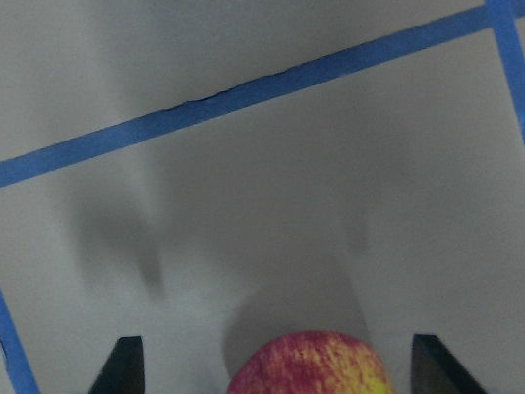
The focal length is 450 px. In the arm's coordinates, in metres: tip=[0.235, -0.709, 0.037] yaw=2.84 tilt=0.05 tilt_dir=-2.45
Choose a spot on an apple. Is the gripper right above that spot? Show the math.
Apple: pixel (317, 371)
Where the gripper would land: (271, 309)
Offset right in the picture ~ 0.011 m
Offset up in the picture ~ -0.004 m
Picture right, in the arm's axes = (cos(yaw), sin(yaw)) = (cos(2.84), sin(2.84)) = (-0.955, 0.297)
Picture up, in the arm's axes = (-sin(yaw), cos(yaw)) = (-0.297, -0.955)
Move = offset right * picture right + offset up * picture up = 0.011 * (-0.955, 0.297) + (-0.004) * (-0.297, -0.955) = (-0.009, 0.007) m
Target = tip + move = (0.235, -0.709) + (-0.009, 0.007) = (0.226, -0.702) m
Distance to move = sqrt((-0.009)**2 + 0.007**2) = 0.011 m
Lined up (within 0.02 m)? 0.011 < 0.02, so yes
